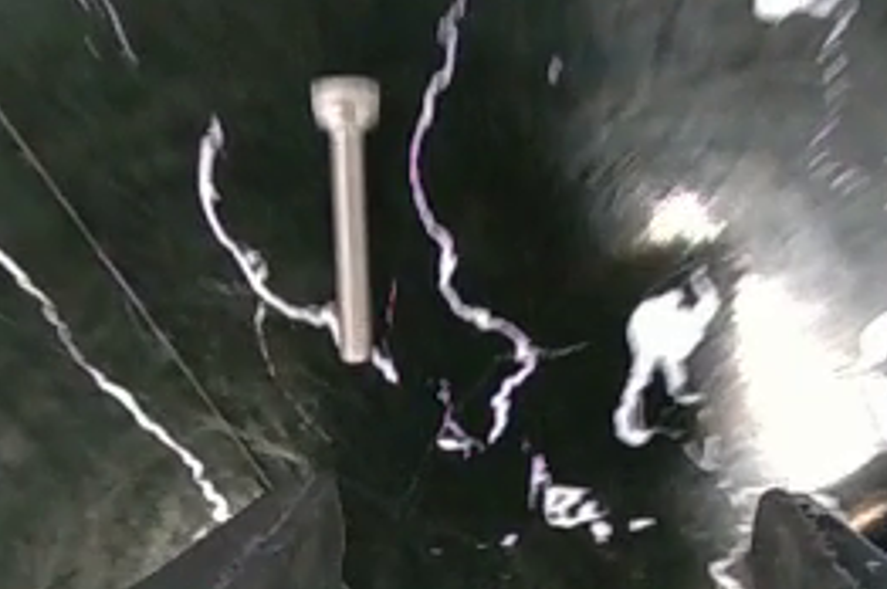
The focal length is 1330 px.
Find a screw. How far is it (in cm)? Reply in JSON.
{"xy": [343, 103], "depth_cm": 16.7}
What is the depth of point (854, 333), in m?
0.175
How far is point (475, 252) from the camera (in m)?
0.173
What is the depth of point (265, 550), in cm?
11.9
